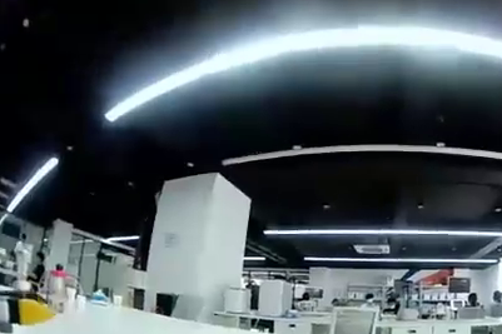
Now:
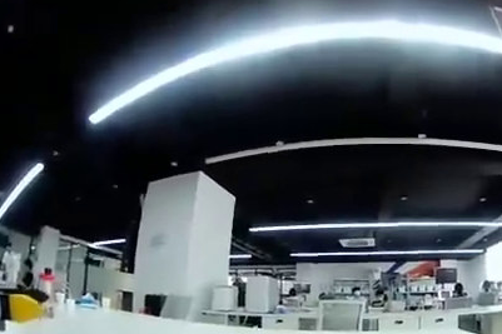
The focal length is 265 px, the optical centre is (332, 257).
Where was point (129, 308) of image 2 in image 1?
[141, 306]
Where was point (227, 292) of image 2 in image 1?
[239, 294]
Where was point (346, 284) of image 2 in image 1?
[359, 290]
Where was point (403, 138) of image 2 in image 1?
[421, 145]
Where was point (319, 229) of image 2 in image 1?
[334, 234]
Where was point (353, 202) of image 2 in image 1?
[369, 208]
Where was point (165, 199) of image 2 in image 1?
[181, 199]
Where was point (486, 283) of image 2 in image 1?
[497, 293]
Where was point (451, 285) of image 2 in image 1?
[464, 295]
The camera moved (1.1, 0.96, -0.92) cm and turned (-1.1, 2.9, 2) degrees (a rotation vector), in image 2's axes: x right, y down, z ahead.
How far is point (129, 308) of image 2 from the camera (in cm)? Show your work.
Same point in image 1: (141, 306)
Lens distortion: too large to triangulate
Depth by eye ≈ 294.6 cm
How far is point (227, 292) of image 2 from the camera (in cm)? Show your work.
Same point in image 1: (239, 294)
Lens distortion: too large to triangulate
Depth by eye ≈ 287.1 cm
